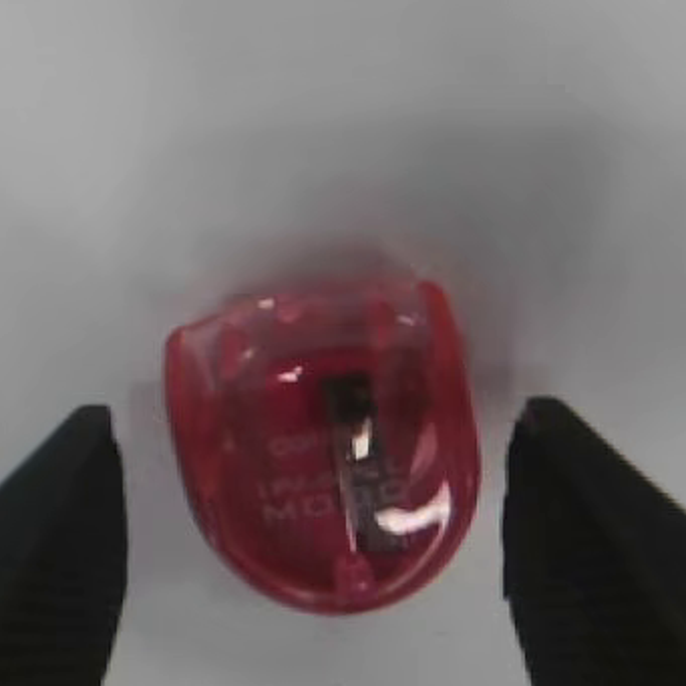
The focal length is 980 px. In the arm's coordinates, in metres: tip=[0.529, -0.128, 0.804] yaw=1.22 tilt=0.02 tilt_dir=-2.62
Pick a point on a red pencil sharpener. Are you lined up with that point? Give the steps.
Red pencil sharpener: pixel (322, 443)
Where the gripper would land: (308, 431)
Offset right in the picture ≈ 0.001 m
Offset up in the picture ≈ -0.001 m
Picture right, in the arm's axes = (cos(yaw), sin(yaw)) = (cos(1.22), sin(1.22)) = (0.344, 0.939)
Picture up, in the arm's axes = (-sin(yaw), cos(yaw)) = (-0.939, 0.344)
Move = offset right * picture right + offset up * picture up = 0.001 * (0.344, 0.939) + (-0.001) * (-0.939, 0.344) = (0.001, 0.001) m
New position = tip + move = (0.529, -0.128) + (0.001, 0.001) = (0.530, -0.127) m
Distance to move = sqrt(0.001^2 + 0.001^2) = 0.001 m
Lined up (within 0.02 m)? 0.001 < 0.02, so yes
